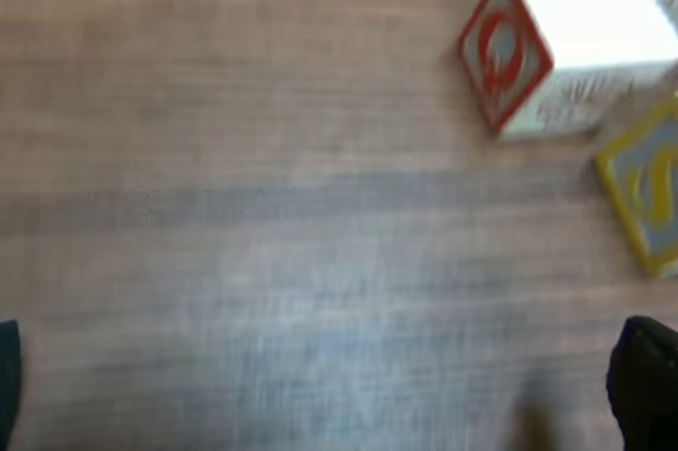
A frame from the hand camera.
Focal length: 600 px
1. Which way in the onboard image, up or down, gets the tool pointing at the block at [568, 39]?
Up.
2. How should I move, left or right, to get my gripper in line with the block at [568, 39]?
Right.
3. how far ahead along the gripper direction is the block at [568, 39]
Around 0.045 m.
